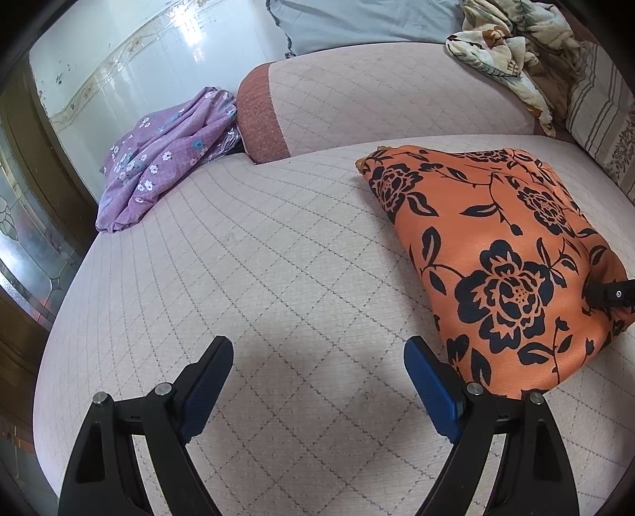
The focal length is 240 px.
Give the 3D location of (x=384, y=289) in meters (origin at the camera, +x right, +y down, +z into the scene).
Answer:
(0.056, 0.015, 0.191)

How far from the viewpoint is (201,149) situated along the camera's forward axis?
1.434 feet

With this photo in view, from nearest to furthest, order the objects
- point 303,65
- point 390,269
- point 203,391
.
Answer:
point 203,391
point 390,269
point 303,65

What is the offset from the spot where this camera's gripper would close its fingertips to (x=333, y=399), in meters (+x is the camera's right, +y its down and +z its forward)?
(0.012, 0.050, 0.013)

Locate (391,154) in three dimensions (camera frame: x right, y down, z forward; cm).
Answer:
(7.9, -12.2, 22.7)

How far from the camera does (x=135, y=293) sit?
0.27 m

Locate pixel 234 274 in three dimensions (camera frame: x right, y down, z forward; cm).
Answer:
(-8.5, 0.4, 24.3)

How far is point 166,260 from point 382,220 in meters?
0.28

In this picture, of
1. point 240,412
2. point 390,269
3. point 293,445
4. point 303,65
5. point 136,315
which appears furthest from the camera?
point 303,65

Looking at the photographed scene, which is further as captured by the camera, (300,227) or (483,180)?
(300,227)

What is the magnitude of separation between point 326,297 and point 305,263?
45mm

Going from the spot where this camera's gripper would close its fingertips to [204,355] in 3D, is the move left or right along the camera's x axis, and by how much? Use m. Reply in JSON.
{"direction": "left", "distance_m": 0.046}

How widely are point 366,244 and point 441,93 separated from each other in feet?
1.32

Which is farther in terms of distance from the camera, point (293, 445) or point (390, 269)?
point (390, 269)

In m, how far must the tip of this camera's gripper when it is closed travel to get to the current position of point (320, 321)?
0.06

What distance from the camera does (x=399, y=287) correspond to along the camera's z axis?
0.19m

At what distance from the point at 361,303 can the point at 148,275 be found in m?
0.29

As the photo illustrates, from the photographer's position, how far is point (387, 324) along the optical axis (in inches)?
6.73

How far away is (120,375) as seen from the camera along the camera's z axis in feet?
0.59

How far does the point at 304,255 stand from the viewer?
0.779 feet

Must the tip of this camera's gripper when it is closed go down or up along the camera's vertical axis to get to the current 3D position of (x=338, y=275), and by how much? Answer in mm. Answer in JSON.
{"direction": "up", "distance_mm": 31}

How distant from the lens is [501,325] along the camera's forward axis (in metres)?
0.10

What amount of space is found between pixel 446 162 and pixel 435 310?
0.509ft

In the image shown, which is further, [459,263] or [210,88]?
[210,88]

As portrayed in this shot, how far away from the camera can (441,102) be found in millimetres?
352

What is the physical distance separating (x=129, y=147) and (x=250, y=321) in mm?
618

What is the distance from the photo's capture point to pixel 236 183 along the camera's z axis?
398 mm
